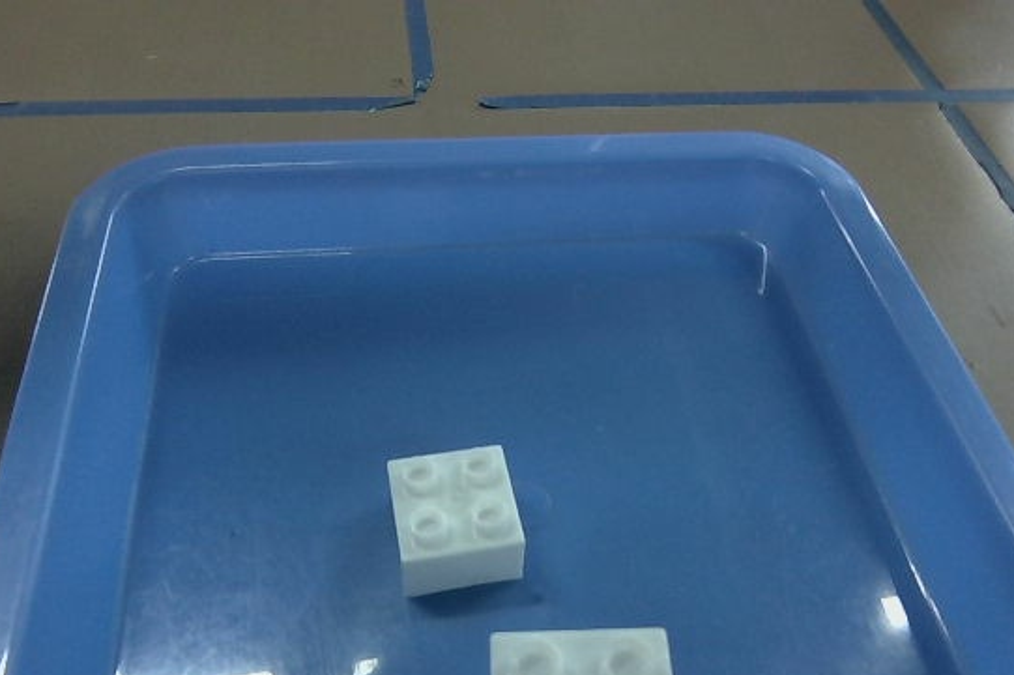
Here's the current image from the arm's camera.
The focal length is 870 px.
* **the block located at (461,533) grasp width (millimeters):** 30
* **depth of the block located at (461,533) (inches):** 8.7
